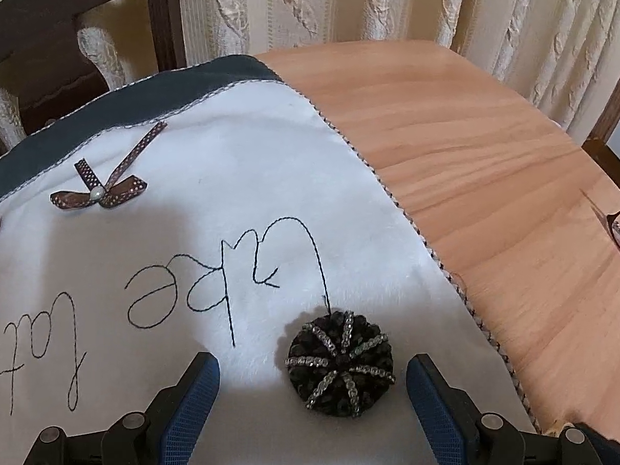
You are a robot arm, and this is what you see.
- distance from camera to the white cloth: 0.167 m
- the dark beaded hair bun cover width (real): 0.040 m
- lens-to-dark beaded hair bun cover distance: 0.112 m
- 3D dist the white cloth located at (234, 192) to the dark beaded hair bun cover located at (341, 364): 0.110 m
